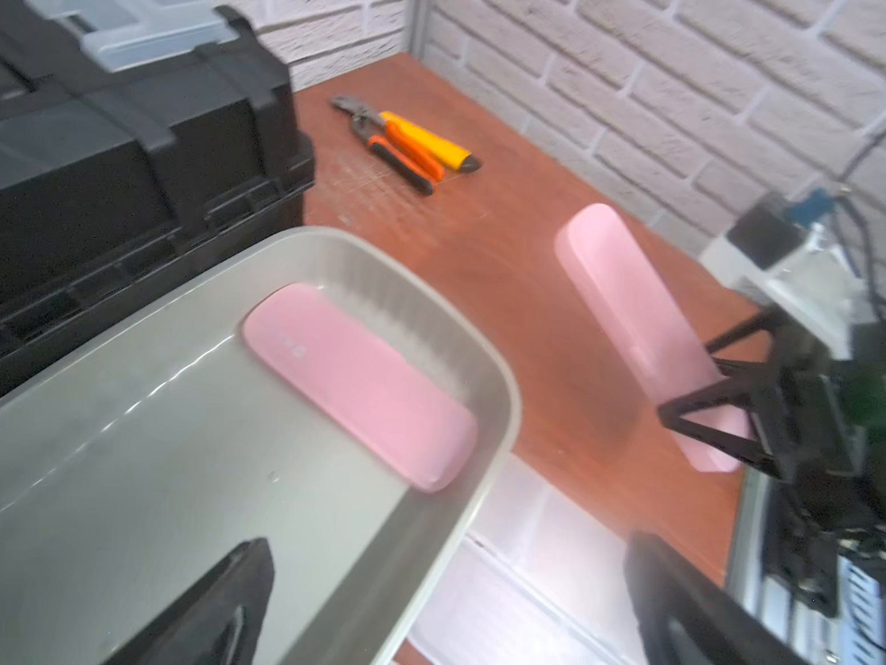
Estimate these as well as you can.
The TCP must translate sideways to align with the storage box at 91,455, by 0.25 meters left.
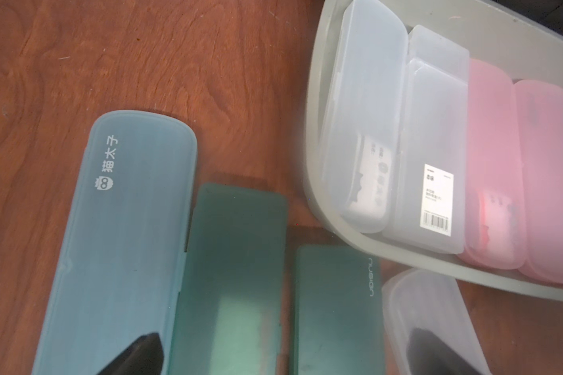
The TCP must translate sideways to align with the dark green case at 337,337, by 0.04 meters right.
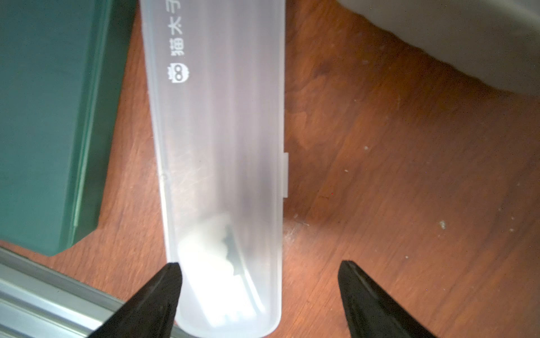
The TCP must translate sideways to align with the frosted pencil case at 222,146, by 0.03 meters left.
